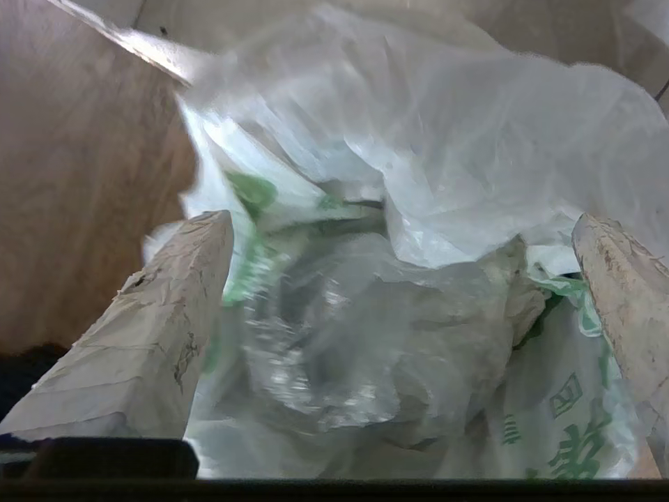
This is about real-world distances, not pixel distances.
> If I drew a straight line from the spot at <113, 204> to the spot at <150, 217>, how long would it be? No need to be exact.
The distance is about 5cm.
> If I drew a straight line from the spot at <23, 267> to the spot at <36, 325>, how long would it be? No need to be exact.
The distance is about 8cm.
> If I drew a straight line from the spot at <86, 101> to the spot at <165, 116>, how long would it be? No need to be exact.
The distance is about 11cm.
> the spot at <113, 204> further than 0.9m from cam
No
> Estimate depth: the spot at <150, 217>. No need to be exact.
Maybe 55cm.
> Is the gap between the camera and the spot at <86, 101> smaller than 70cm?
Yes
